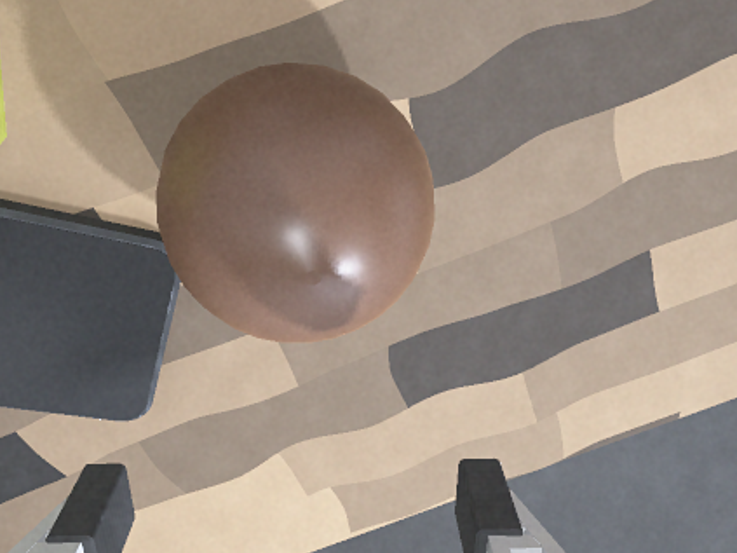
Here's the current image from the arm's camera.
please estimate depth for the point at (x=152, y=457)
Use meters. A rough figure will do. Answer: The point at (x=152, y=457) lies at roughly 0.24 meters from the camera.
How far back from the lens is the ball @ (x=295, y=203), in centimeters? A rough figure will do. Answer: In camera coordinates, the ball @ (x=295, y=203) has a depth of 13 centimeters.
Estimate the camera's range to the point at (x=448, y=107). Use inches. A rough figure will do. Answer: From the lens, the point at (x=448, y=107) is about 8 inches away.
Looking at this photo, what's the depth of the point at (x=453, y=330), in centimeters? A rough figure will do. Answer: Relative to the camera, the point at (x=453, y=330) sits at a depth of 24 centimeters.
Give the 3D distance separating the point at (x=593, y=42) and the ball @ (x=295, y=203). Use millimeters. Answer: The point at (x=593, y=42) and the ball @ (x=295, y=203) sit about 111 millimeters from each other.
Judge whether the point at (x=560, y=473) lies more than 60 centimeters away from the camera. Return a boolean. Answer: False
